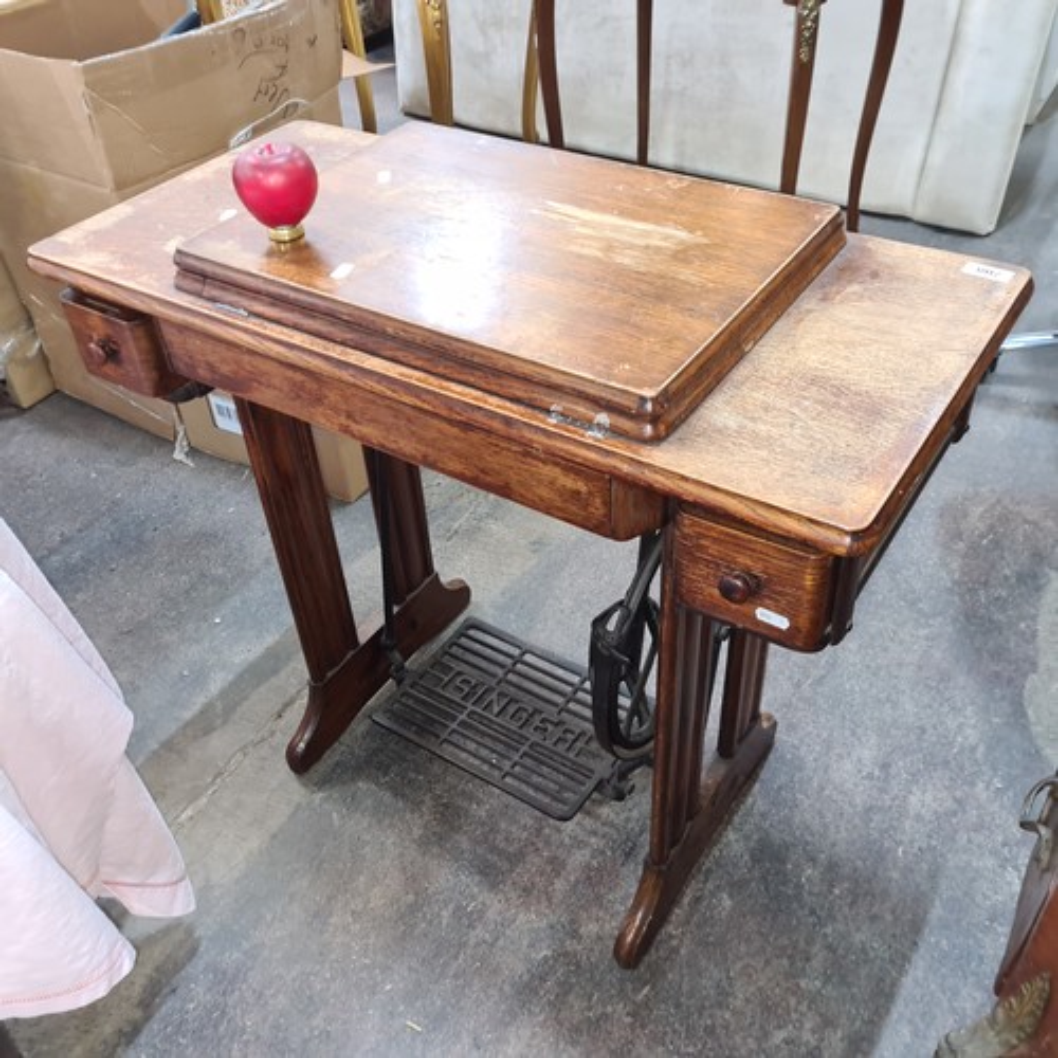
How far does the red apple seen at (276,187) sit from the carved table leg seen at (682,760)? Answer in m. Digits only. 0.69
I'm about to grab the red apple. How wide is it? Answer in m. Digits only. 0.09
